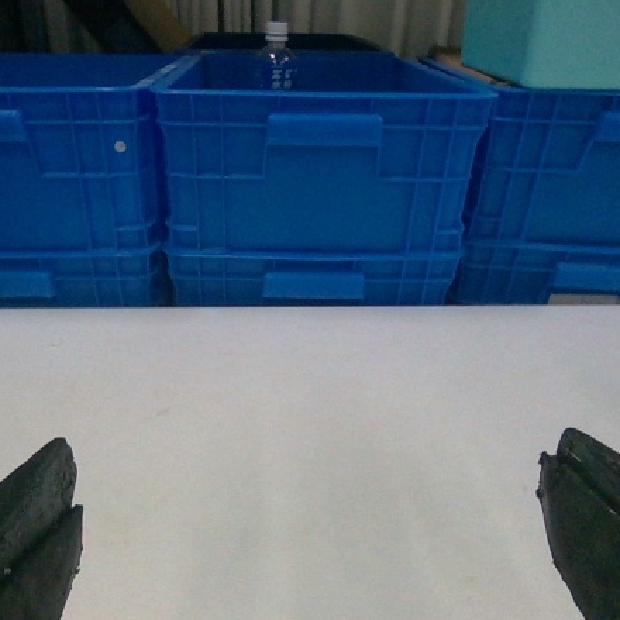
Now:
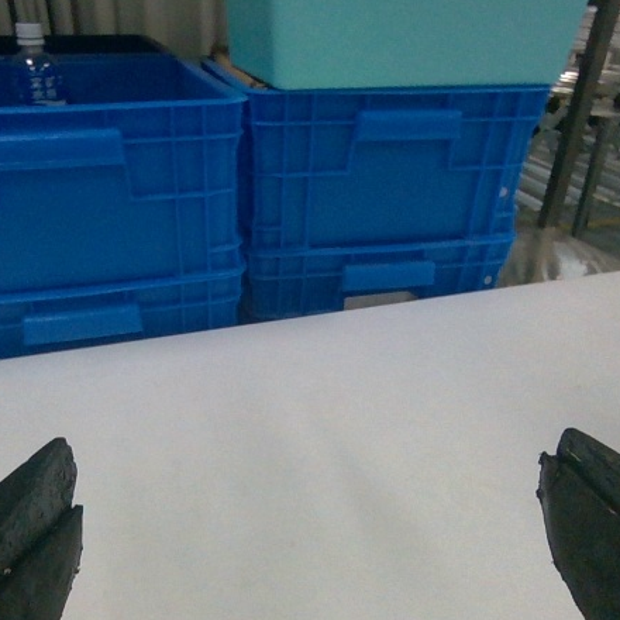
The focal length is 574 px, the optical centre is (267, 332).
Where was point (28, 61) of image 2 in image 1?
[271, 55]
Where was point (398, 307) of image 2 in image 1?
[610, 310]
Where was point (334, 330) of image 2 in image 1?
[544, 320]
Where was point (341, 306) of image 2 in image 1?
[546, 301]
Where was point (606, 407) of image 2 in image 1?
out of view
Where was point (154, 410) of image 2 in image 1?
[380, 365]
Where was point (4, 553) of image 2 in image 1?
on the gripper
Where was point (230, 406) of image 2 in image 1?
[449, 371]
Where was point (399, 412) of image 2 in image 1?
[617, 400]
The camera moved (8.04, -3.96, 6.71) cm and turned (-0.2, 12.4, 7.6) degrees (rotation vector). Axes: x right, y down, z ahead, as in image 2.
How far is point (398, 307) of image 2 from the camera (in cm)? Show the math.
In image 1: (610, 310)
Lens distortion: small
With the camera's turn undone = (610, 310) rotated by (0.2, -12.4, -7.6) degrees = (454, 277)
Parallax in x = 454 - 398 = 56 px
Pixels from centre = 454 - 267 = 187 px
Depth = (focal length * move right - pixels from centre * move ahead) / parallax = (574 * 8.04 - 187 * 6.71) / 56 = (4614.96 - 1254.77) / 56 = 3360.19 / 56 = 60.0 cm
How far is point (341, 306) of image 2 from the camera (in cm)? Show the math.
In image 1: (546, 301)
Lens distortion: small
With the camera's turn undone = (546, 301) rotated by (0.2, -12.4, -7.6) degrees = (399, 275)
Parallax in x = 399 - 341 = 58 px
Pixels from centre = 399 - 267 = 132 px
Depth = (focal length * move right - pixels from centre * move ahead) / parallax = (574 * 8.04 - 132 * 6.71) / 58 = (4614.96 - 885.72) / 58 = 3729.24 / 58 = 64.3 cm
